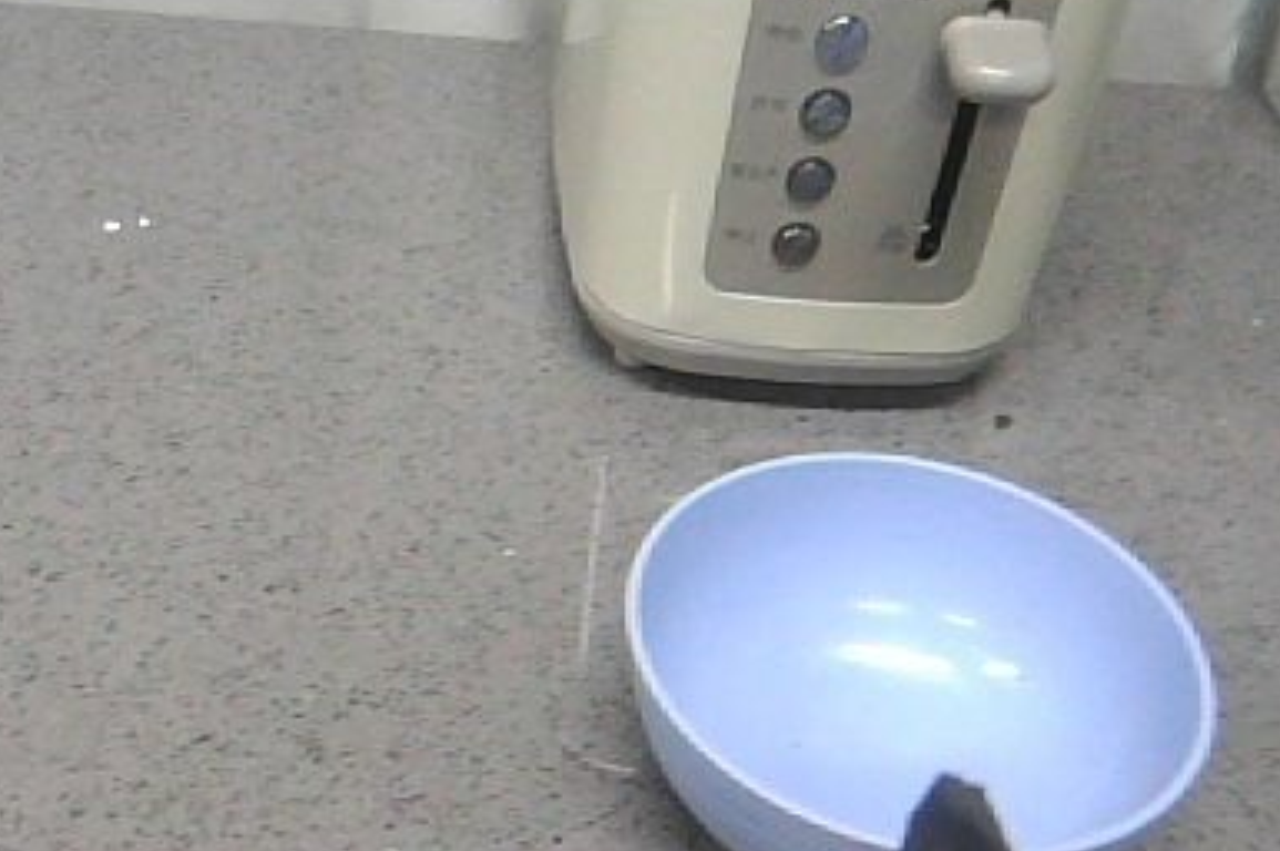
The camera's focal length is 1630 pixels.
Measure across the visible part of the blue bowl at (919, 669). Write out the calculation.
Real span ≈ 13.2 cm
Opposite edges: (639, 711), (1200, 643)
Span in pixels = √((1200 - 639)² + (711 - 643)²) = 565 px
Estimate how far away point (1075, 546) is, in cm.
40.7
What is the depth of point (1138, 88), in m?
0.732
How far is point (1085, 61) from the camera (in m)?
0.454
